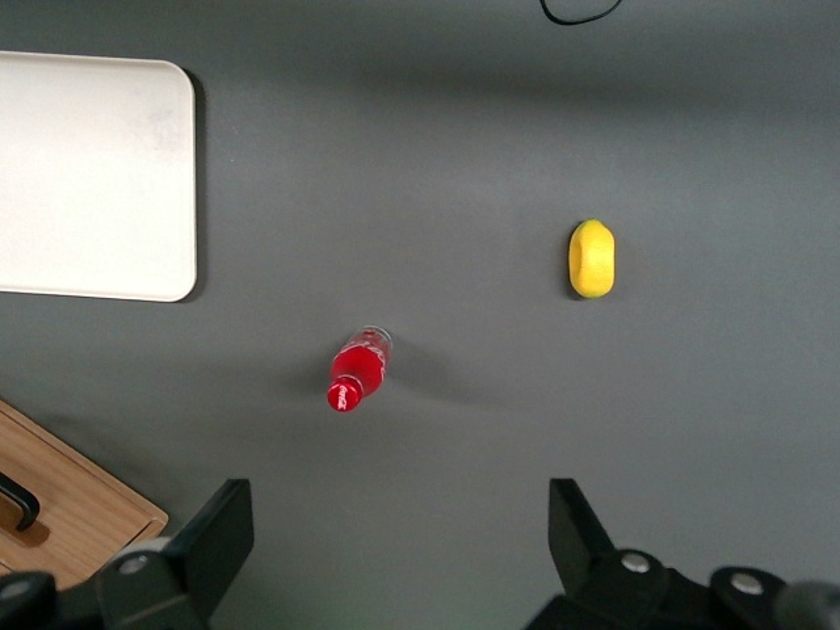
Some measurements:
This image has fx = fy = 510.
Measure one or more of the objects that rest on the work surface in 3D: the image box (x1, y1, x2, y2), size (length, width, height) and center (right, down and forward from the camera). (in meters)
red bottle: [327, 327, 392, 412], [0.046, 0.042, 0.189], [-0.055, 0.042, 0.518] m
yellow block: [568, 219, 614, 298], [0.083, 0.042, 0.050], [0.189, -0.063, 0.564] m

